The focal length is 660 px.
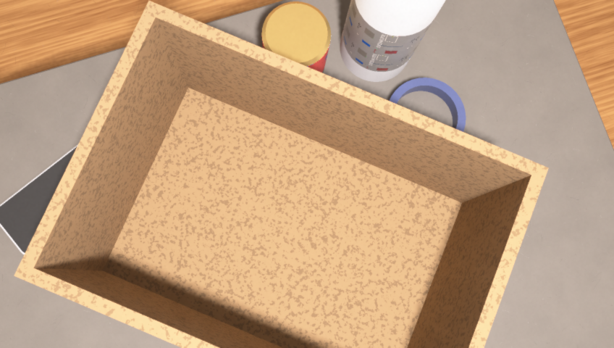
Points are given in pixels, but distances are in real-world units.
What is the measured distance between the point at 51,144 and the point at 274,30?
0.304 m

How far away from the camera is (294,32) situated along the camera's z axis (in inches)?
27.39

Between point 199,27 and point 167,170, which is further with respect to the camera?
point 167,170

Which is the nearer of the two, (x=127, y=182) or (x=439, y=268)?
(x=127, y=182)

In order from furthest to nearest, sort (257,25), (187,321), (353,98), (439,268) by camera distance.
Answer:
1. (257,25)
2. (439,268)
3. (187,321)
4. (353,98)

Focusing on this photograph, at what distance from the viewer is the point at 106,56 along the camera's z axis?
0.795 metres

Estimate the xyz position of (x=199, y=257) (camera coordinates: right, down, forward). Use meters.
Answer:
(-0.125, 0.097, 0.760)

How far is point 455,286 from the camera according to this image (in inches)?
26.02

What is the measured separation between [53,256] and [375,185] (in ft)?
1.224

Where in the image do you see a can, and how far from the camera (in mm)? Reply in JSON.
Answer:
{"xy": [297, 34], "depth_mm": 696}

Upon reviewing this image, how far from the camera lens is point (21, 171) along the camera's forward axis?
2.524 feet

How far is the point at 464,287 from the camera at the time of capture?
2.064 ft

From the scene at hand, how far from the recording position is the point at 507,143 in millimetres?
801

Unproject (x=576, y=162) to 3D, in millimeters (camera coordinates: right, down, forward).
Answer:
(330, -15, 802)

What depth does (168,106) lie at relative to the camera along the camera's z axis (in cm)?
73.9

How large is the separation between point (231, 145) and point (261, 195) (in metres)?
0.070

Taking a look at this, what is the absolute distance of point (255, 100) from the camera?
71.6cm

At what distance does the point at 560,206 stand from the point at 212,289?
42.7 cm
